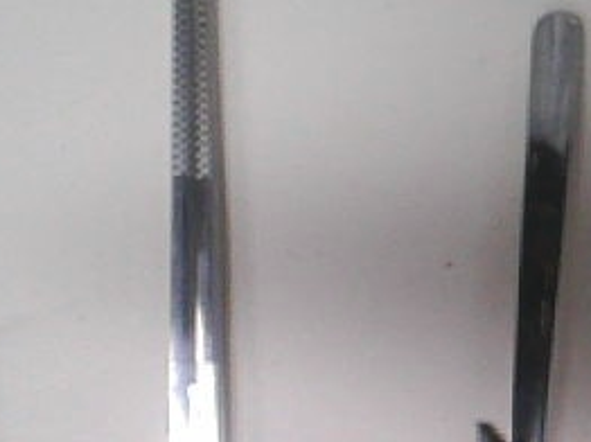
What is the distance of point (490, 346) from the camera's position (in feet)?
0.69

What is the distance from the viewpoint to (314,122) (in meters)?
0.21

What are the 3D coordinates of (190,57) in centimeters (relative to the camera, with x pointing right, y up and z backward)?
(-2.0, 3.1, -21.3)

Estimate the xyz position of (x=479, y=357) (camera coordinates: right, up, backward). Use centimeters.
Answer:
(3.5, -2.6, -21.1)

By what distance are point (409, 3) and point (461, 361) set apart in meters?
0.07

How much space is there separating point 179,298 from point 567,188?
0.254 ft

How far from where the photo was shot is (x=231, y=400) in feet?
0.72

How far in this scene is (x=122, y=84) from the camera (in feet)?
0.71

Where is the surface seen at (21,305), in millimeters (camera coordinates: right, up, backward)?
(-53, -16, -221)

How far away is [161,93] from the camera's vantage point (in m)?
0.21

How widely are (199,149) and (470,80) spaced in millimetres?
53

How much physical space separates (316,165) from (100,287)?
48mm

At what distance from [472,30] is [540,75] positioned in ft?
0.05

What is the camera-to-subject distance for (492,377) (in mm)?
211

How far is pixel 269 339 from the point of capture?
21.6cm

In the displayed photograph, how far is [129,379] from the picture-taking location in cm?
22.0

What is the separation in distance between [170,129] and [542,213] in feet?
0.24

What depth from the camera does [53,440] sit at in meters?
0.22
